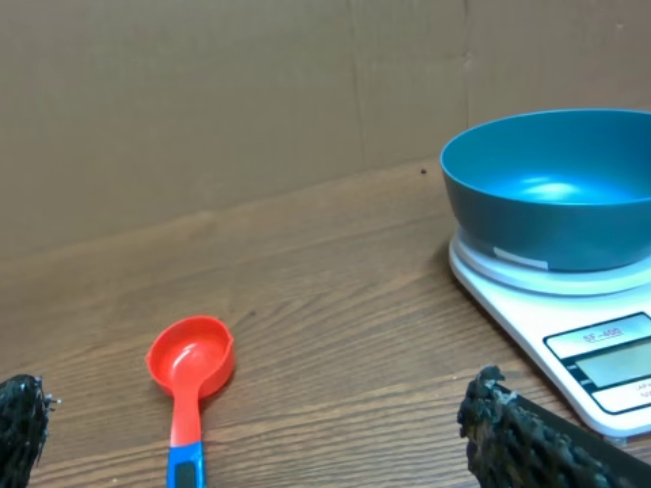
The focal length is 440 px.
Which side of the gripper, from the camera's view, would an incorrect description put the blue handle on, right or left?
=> right
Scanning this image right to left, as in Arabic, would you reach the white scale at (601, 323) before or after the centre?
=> before
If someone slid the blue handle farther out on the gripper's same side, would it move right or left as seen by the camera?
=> left
